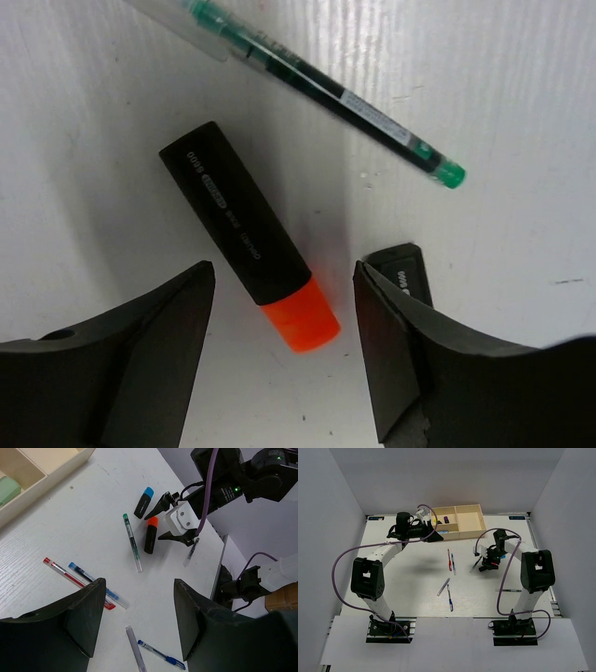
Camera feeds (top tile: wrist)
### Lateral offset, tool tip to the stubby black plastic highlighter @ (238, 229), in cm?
1.7 cm left

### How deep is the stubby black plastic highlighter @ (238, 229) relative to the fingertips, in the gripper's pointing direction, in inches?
approximately 0.2 in

